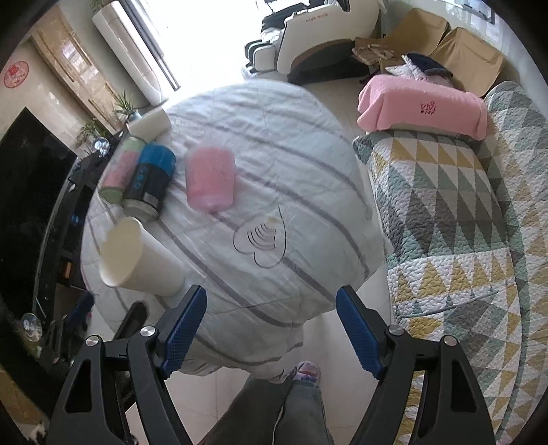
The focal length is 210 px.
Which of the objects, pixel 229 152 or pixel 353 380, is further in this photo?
pixel 353 380

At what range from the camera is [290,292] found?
212 millimetres

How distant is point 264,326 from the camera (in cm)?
21.0

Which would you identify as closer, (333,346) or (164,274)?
(164,274)

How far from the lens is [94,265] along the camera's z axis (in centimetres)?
28.8

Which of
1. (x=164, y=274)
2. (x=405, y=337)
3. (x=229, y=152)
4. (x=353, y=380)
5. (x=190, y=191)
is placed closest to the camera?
(x=405, y=337)

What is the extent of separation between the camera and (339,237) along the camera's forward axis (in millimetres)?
226

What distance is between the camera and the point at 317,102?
1.047ft

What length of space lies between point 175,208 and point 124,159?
160 mm

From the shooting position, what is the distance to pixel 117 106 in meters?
1.595

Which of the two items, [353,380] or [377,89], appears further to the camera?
[353,380]

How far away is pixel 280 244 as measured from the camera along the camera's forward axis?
0.746 ft

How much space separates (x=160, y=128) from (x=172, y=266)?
12.93 inches

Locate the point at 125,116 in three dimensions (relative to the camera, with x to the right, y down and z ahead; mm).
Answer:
(-1674, -1369, 1739)

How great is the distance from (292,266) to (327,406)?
2.802 feet

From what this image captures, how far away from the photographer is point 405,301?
50.7 centimetres

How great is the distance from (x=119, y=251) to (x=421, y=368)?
24.0 centimetres

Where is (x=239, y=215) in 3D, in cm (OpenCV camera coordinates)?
(-3.7, -2.4, 25.3)

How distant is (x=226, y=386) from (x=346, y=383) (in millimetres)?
540

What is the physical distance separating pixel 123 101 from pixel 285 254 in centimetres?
270.9

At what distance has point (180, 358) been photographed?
7.4 cm

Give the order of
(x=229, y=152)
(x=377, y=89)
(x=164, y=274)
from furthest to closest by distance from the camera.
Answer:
(x=377, y=89)
(x=229, y=152)
(x=164, y=274)

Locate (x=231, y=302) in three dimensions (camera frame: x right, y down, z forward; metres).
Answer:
(-0.041, 0.072, 0.214)
